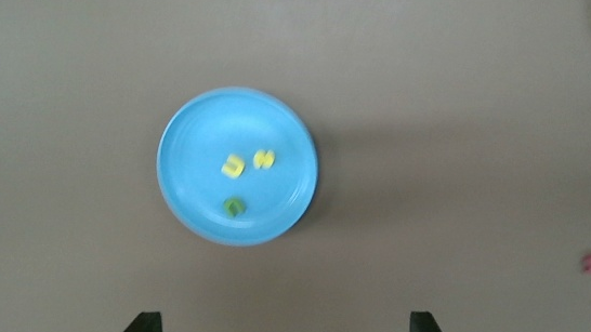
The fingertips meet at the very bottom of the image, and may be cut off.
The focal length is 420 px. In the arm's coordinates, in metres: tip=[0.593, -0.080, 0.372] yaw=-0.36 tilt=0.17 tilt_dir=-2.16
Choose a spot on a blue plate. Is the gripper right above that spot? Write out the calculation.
Blue plate: pixel (198, 146)
Spot straight below the gripper: (317, 136)
Offset right in the picture ≈ -0.150 m
Offset up in the picture ≈ -0.010 m
Picture right, in the arm's axes = (cos(yaw), sin(yaw)) = (cos(-0.36), sin(-0.36)) = (0.936, -0.352)
Picture up, in the arm's axes = (-sin(yaw), cos(yaw)) = (0.352, 0.936)
Move = offset right × picture right + offset up × picture up = -0.150 × (0.936, -0.352) + (-0.010) × (0.352, 0.936) = (-0.144, 0.043) m
New position = tip + move = (0.593, -0.080) + (-0.144, 0.043) = (0.449, -0.037) m
Distance to move = √((-0.144)² + 0.043²) = 0.150 m
Lined up (within 0.02 m)? 0.150 ≥ 0.02, so no
